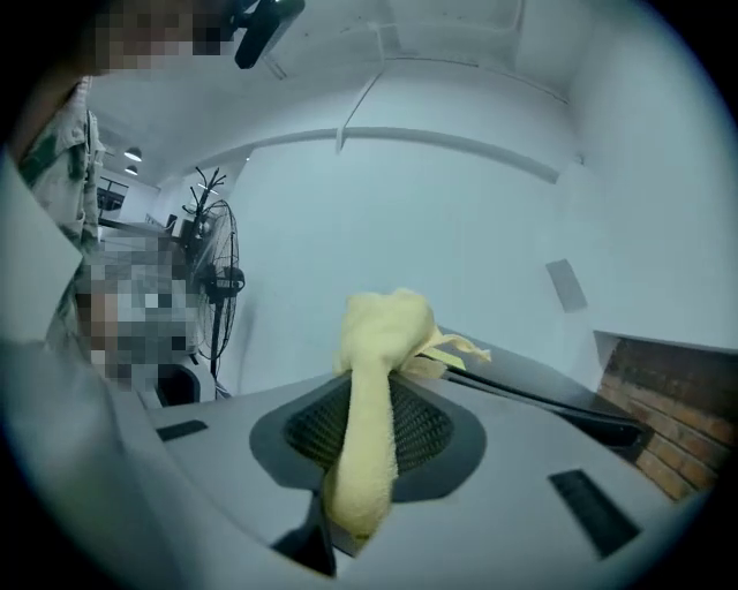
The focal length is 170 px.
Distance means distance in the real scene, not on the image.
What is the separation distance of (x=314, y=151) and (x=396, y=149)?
584mm

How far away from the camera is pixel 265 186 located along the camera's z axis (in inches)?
43.04

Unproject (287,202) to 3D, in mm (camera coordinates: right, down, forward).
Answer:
(-541, -566, 1002)

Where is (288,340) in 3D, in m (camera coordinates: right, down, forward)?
(-0.456, 0.286, 0.894)

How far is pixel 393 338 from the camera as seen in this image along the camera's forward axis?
0.354ft

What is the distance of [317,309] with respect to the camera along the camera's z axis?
2.838ft

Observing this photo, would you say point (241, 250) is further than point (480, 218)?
Yes

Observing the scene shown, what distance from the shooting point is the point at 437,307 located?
28.30 inches

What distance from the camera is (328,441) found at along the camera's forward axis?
0.074 m

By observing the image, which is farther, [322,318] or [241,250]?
[241,250]

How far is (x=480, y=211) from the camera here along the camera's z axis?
69.8 centimetres

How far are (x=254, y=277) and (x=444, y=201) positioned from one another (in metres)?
1.201

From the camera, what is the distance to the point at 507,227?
0.658m

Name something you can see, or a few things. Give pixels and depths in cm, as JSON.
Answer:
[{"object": "cloth", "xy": [375, 370], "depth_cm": 9.9}]

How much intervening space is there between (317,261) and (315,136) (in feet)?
3.234

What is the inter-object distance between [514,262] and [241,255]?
1.645m

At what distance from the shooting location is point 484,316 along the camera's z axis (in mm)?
660

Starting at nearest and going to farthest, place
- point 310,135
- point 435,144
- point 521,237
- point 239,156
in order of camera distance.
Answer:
point 521,237 → point 435,144 → point 310,135 → point 239,156
